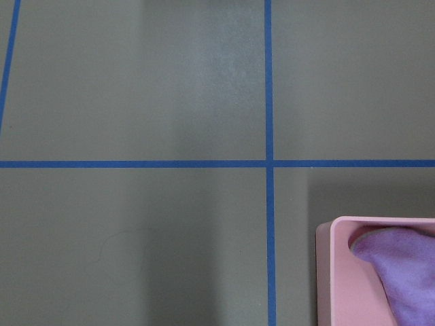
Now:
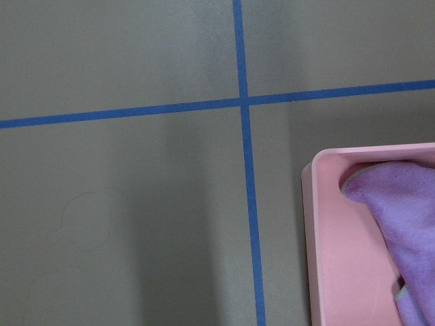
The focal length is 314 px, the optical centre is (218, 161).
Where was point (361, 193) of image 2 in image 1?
[368, 254]
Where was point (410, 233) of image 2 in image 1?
[409, 293]
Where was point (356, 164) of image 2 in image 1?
[364, 226]
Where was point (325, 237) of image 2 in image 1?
[334, 289]
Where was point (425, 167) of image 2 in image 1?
[422, 234]
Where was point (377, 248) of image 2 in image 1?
[380, 304]
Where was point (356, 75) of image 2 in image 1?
[366, 150]
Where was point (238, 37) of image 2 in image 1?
[268, 109]
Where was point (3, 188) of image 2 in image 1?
[50, 220]
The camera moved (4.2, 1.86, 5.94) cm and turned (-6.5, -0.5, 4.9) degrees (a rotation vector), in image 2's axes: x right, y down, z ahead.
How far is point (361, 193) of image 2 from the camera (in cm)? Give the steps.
In image 1: (368, 254)
Lens distortion: small
Without the rotation = (368, 254) rotated by (6.5, 0.5, -4.9) degrees = (373, 204)
Disparity in x = 373 − 361 = 12 px
Pixels from centre = 373 − 218 = 155 px
Depth = (focal length × move right − pixels from centre × move ahead) ÷ disparity = (314 × 4.2 − 155 × 5.94) ÷ 12 = (1318.8 − 920.7) ÷ 12 = 398.1 ÷ 12 = 33.2 cm
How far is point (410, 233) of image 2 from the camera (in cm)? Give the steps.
In image 1: (409, 293)
Lens distortion: small
Without the rotation = (409, 293) rotated by (6.5, 0.5, -4.9) degrees = (414, 237)
Disparity in x = 414 − 410 = 4 px, too small to triangulate
Estimated depth ≈ 30.7 cm
